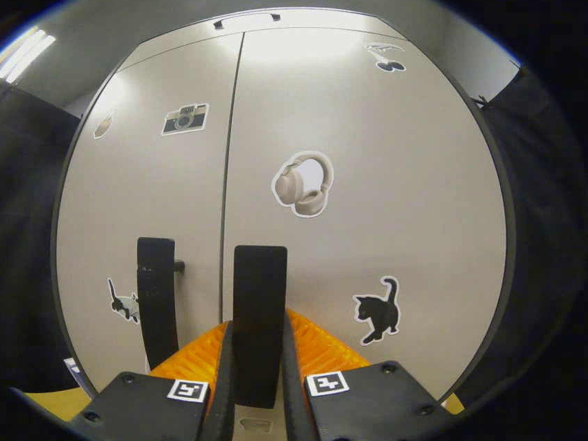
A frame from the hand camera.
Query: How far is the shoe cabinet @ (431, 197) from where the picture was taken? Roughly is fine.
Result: 0.15 m
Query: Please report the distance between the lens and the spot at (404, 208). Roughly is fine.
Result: 0.15 m
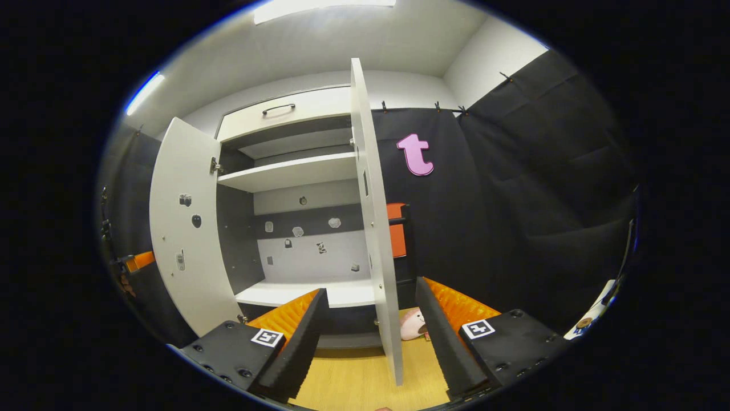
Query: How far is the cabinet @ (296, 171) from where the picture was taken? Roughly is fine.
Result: 0.43 m
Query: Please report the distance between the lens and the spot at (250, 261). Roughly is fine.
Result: 0.51 m
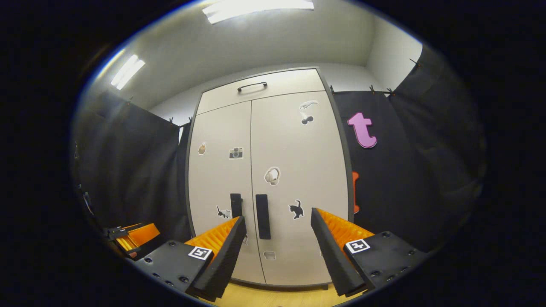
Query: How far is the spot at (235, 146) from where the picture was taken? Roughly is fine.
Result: 0.41 m
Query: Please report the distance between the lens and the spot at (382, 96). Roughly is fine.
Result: 0.75 m
